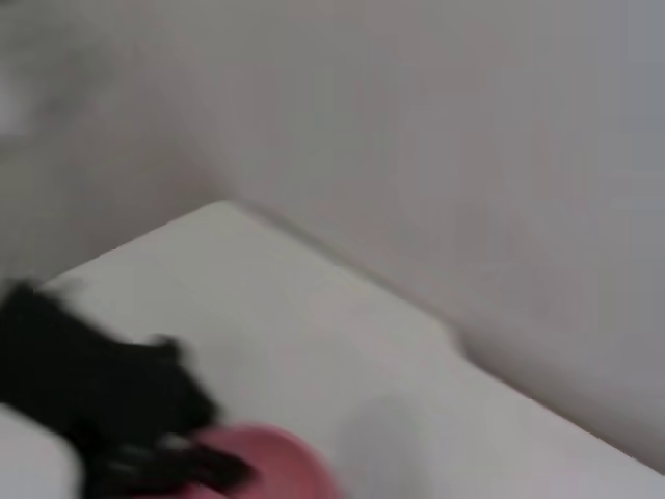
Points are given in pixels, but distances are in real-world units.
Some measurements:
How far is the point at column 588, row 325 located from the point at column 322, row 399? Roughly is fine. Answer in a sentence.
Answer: That's roughly 20 cm.
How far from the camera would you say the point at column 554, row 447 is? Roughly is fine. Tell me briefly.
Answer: Depth: 42 cm.
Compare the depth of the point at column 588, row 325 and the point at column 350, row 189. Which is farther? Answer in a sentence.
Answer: The point at column 350, row 189 is deeper.
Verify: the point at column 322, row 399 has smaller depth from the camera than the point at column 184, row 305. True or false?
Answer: True.
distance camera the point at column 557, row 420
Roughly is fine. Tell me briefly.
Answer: Close to 44 cm.
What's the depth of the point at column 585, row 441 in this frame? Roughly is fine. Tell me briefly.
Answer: About 42 cm from the camera.
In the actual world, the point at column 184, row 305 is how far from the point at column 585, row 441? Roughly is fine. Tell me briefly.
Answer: Around 39 cm.
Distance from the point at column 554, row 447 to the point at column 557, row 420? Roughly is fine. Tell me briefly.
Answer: 2 cm
